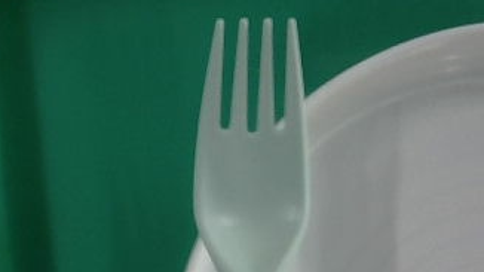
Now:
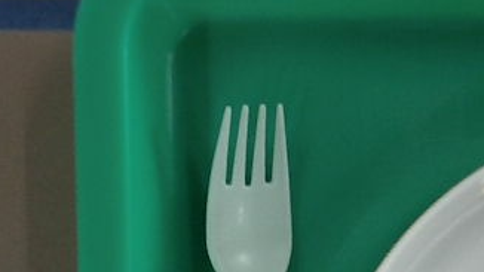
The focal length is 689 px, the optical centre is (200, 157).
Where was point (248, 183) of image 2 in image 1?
moved
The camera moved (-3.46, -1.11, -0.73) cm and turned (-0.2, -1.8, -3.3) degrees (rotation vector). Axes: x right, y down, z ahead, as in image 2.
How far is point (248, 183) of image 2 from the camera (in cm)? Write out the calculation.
Same point in image 1: it moved, so can't triangulate
Estimated depth ≈ 19.6 cm
